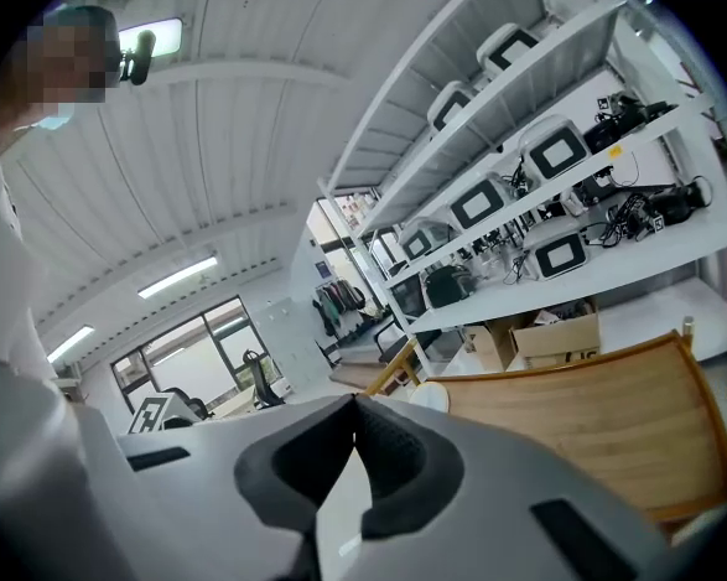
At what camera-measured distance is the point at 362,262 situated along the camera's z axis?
5.873 meters

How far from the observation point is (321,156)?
6.675 ft

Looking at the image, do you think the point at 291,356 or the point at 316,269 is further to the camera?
the point at 316,269

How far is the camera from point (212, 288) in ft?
11.120

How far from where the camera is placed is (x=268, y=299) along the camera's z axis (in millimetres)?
3968

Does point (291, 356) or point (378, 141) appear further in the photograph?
point (291, 356)

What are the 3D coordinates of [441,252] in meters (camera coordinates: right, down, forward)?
(0.394, -0.197, 0.914)

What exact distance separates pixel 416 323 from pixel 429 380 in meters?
0.798

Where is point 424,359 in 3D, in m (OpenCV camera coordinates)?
(0.455, 0.510, 1.309)

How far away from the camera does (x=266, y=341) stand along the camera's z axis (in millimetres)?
3353

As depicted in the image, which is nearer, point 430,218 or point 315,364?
point 430,218

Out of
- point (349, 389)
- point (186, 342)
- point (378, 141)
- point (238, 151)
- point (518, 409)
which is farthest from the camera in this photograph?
point (186, 342)

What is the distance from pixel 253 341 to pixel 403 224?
12.886 ft

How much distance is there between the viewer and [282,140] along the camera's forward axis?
1.656 m

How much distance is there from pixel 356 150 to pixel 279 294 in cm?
370.0

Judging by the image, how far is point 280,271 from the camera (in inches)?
168.83

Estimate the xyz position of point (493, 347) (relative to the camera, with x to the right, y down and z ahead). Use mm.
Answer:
(758, 317, 942)

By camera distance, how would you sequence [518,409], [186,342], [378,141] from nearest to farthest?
[518,409]
[378,141]
[186,342]

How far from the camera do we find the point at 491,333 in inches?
36.56

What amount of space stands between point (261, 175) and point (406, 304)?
2249mm

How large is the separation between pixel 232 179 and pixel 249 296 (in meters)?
2.767

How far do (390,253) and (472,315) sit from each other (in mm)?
5802

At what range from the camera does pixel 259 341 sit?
382.0cm
